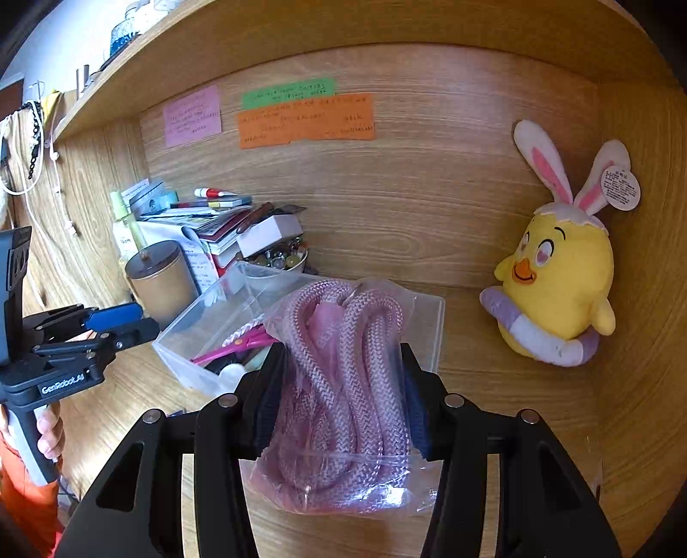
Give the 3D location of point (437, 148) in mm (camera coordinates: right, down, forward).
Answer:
(124, -171, 283)

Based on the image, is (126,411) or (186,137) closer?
(126,411)

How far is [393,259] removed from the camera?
1.288ft

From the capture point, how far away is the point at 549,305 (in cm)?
19.5

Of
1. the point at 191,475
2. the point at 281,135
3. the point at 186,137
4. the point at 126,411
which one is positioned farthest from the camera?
the point at 186,137

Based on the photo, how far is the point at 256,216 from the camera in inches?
13.39

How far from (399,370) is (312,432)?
4.2cm

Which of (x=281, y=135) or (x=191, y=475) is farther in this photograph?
(x=281, y=135)

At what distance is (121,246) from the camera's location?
1.025 ft

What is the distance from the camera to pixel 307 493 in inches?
2.92

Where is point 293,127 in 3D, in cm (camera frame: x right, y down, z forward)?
(-6.3, -22.0, 31.9)

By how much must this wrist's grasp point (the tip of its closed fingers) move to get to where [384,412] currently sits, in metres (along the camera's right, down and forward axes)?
(0.016, 0.011, -0.040)

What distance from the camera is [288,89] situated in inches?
11.22

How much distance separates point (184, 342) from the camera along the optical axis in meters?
0.254

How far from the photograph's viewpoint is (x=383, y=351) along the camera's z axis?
10.3 cm

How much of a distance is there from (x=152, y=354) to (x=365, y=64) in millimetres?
482

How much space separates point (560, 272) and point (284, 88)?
396 millimetres

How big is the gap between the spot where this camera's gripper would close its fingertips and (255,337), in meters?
0.179

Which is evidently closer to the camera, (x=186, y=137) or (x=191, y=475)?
(x=191, y=475)

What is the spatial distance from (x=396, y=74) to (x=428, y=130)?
0.083m

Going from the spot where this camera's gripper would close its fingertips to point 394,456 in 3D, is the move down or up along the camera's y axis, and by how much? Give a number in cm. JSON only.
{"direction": "down", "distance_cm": 2.4}

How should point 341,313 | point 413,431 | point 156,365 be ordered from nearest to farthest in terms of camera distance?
point 413,431 < point 341,313 < point 156,365

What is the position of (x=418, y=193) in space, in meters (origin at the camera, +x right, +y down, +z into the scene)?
(0.106, -0.121, 0.326)

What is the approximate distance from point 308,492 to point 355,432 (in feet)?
0.099

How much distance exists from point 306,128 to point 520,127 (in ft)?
0.912

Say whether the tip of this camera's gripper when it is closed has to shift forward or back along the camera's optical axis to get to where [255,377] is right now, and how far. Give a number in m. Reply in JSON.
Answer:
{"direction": "back", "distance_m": 0.039}

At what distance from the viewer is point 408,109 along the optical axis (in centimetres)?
26.5
